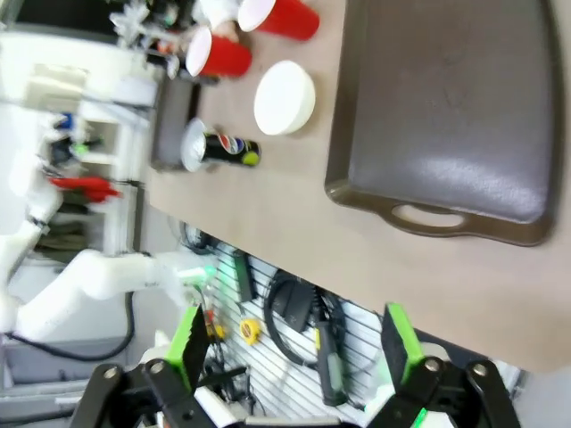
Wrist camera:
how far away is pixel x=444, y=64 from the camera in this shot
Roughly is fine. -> Approximately 12 inches.
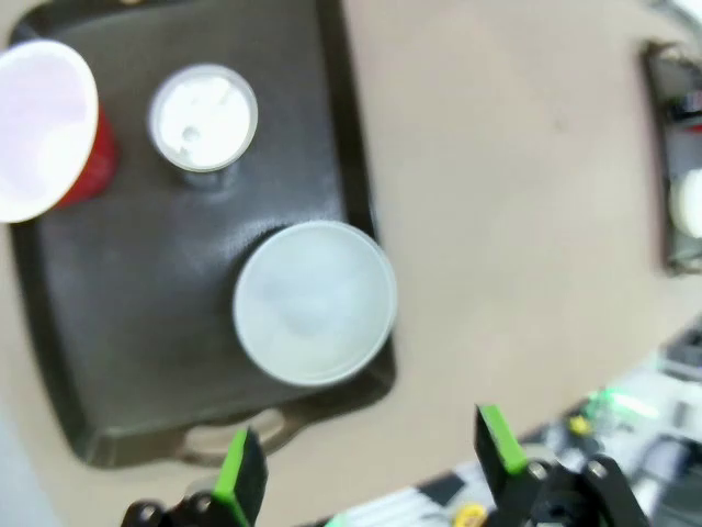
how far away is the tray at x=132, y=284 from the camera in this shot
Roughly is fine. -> Approximately 11 inches.
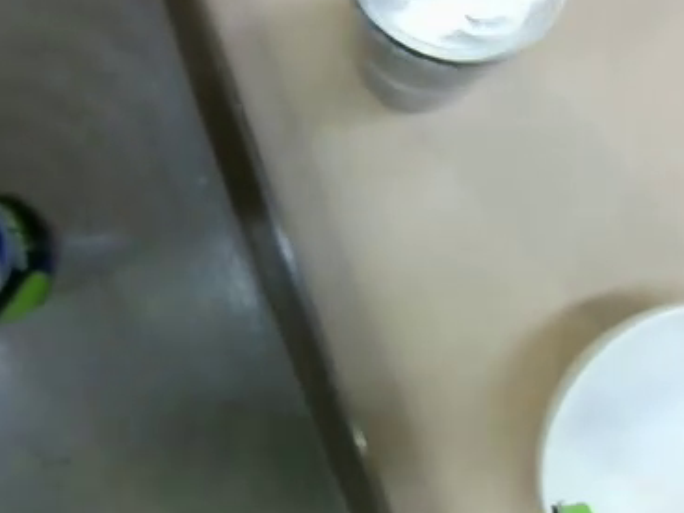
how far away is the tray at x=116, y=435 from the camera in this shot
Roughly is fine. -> Approximately 10 inches.
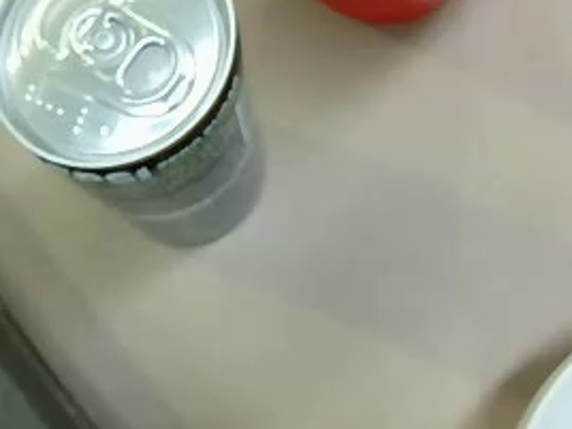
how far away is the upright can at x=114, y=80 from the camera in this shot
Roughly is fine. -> Approximately 5 inches.
